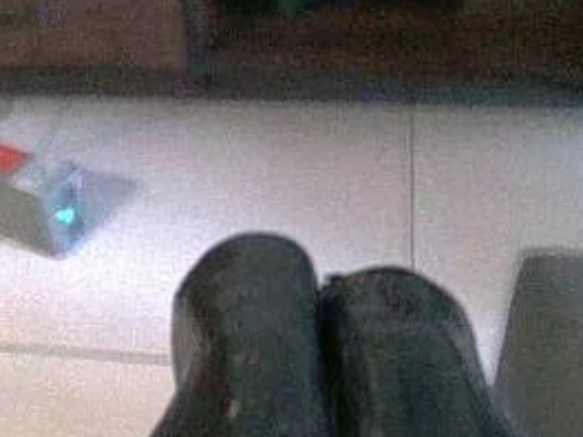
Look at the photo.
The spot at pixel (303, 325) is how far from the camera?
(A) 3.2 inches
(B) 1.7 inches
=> A
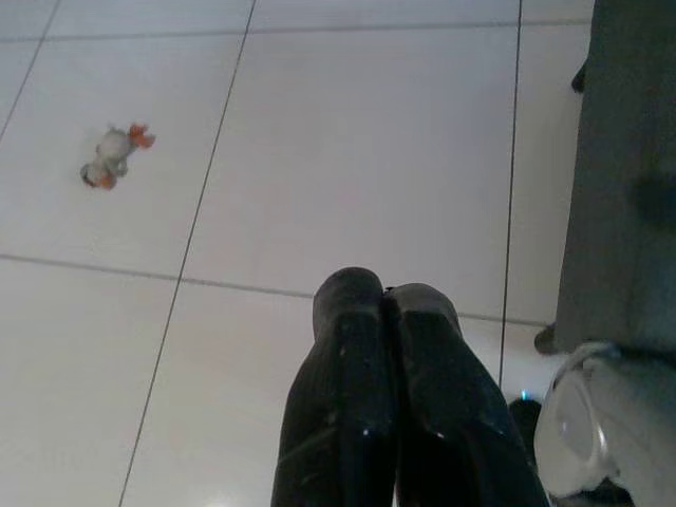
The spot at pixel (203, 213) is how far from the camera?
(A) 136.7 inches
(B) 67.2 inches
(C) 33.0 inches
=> C
